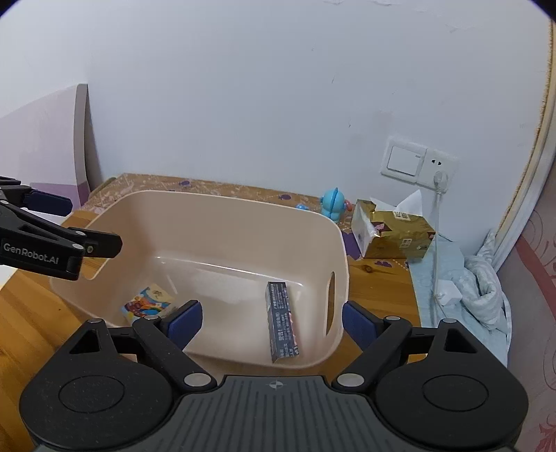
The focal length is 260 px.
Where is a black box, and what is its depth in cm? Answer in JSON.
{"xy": [280, 325], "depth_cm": 29.3}
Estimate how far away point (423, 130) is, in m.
0.442
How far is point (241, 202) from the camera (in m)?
0.327
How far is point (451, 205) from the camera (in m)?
0.522
